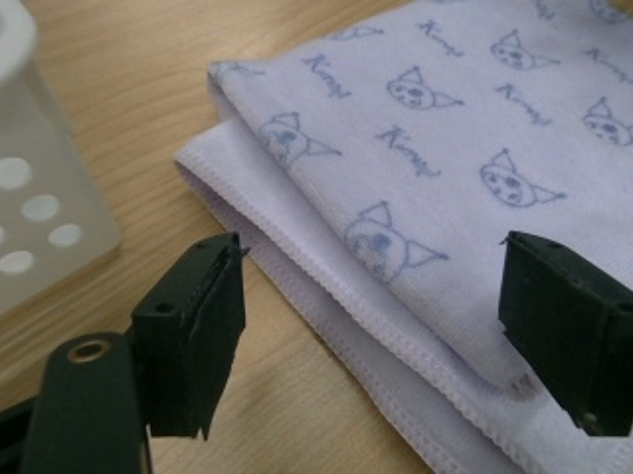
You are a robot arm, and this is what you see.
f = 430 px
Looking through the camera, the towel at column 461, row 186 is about 14.2 cm away.
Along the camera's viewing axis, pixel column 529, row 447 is 8.8 cm out.
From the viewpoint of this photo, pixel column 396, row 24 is 19.5 cm away.
